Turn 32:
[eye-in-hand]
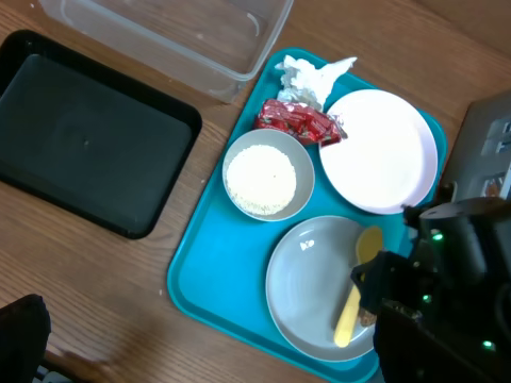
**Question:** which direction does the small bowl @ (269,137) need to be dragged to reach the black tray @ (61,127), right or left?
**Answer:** left

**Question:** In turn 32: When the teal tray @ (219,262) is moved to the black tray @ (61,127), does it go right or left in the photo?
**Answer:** left

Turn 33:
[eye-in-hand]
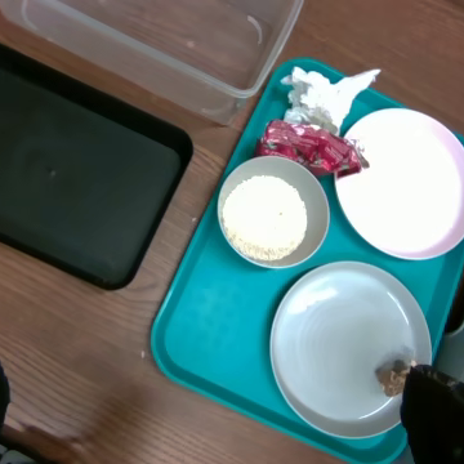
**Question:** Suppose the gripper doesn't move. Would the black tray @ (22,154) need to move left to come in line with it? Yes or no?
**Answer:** no

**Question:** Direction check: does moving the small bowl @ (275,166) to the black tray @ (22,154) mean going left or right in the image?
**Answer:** left

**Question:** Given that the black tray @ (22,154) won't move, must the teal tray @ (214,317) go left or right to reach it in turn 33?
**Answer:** left

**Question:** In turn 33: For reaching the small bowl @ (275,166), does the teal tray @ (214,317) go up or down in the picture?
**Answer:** up

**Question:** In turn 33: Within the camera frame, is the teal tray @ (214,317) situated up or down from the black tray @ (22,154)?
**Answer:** down

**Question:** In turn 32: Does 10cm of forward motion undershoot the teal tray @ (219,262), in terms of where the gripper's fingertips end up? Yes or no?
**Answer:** yes

